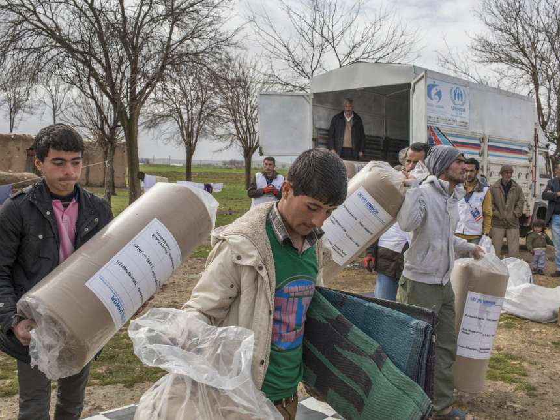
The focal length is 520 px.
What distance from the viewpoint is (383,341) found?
1.80 metres

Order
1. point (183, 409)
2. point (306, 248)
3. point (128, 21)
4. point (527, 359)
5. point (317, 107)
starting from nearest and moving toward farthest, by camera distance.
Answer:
1. point (183, 409)
2. point (306, 248)
3. point (527, 359)
4. point (317, 107)
5. point (128, 21)

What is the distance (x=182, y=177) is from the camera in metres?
40.1

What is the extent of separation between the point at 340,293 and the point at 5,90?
11775mm

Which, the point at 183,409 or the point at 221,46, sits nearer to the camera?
the point at 183,409

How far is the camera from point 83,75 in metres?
11.9

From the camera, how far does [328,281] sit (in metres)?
3.13

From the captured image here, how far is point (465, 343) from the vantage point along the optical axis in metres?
3.65

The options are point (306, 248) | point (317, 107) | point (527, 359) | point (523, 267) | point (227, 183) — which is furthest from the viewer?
point (227, 183)

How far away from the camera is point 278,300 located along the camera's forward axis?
1774 mm

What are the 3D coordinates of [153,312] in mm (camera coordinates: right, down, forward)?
(-363, 293, 1508)

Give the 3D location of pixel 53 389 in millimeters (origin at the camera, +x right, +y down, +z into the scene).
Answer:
(-1681, 1330, 3906)

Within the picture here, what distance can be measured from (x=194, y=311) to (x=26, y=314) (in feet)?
2.09

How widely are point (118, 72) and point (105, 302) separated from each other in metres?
10.7

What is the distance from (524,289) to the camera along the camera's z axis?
6249 mm

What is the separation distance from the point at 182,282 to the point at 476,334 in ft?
15.5

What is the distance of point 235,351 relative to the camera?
1484 millimetres

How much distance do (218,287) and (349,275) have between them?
6963 mm

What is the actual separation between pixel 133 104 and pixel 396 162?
19.7ft

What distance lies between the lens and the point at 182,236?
2127 millimetres

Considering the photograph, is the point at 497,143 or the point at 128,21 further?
the point at 128,21

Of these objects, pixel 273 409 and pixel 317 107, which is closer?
pixel 273 409

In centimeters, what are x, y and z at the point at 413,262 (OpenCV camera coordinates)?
(86, 34, 336)
